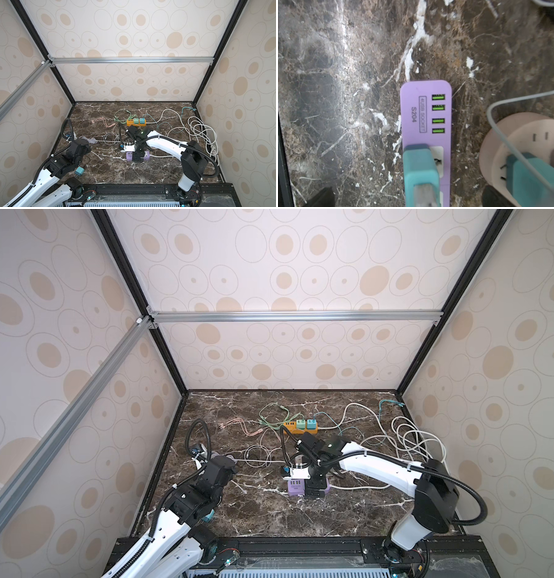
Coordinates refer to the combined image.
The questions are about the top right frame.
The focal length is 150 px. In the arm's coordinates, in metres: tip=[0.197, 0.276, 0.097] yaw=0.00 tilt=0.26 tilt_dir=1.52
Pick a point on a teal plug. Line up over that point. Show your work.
Teal plug: at (421, 173)
Where the gripper would land: (406, 180)
Error right in the picture ≈ 0.011 m
Error up in the picture ≈ 0.005 m
Picture right, in the arm's axes = (cos(yaw), sin(yaw)) = (cos(0.00), sin(0.00)) = (1.000, 0.000)
Picture up, in the arm's axes = (-sin(yaw), cos(yaw)) = (0.000, 1.000)
Move = error right × picture right + error up × picture up = 0.011 × (1.000, 0.000) + 0.005 × (0.000, 1.000) = (0.011, 0.005) m
New position = tip + move = (0.197, 0.276) + (0.011, 0.005) = (0.208, 0.281) m
Distance to move = √(0.011² + 0.005²) = 0.012 m
Lined up before the move (within 0.02 m)? 0.012 < 0.02, so yes
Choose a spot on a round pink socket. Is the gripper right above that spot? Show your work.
Round pink socket: at (529, 134)
Where the gripper would land: (406, 180)
Error right in the picture ≈ 0.125 m
Error up in the picture ≈ 0.015 m
Picture right, in the arm's axes = (cos(yaw), sin(yaw)) = (cos(0.00), sin(0.00)) = (1.000, 0.000)
Picture up, in the arm's axes = (-sin(yaw), cos(yaw)) = (0.000, 1.000)
Move = error right × picture right + error up × picture up = 0.125 × (1.000, 0.000) + 0.015 × (0.000, 1.000) = (0.125, 0.015) m
New position = tip + move = (0.197, 0.276) + (0.125, 0.015) = (0.322, 0.291) m
Distance to move = √(0.125² + 0.015²) = 0.126 m
Lined up (within 0.02 m)? 0.126 ≥ 0.02, so no
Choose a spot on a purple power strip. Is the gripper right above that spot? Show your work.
Purple power strip: at (425, 106)
Where the gripper would land: (406, 180)
Error right in the picture ≈ 0.019 m
Error up in the picture ≈ 0.042 m
Picture right, in the arm's axes = (cos(yaw), sin(yaw)) = (cos(0.00), sin(0.00)) = (1.000, 0.000)
Picture up, in the arm's axes = (-sin(yaw), cos(yaw)) = (0.000, 1.000)
Move = error right × picture right + error up × picture up = 0.019 × (1.000, 0.000) + 0.042 × (0.000, 1.000) = (0.019, 0.042) m
New position = tip + move = (0.197, 0.276) + (0.019, 0.042) = (0.216, 0.318) m
Distance to move = √(0.019² + 0.042²) = 0.046 m
Lined up (within 0.02 m)? 0.046 ≥ 0.02, so no
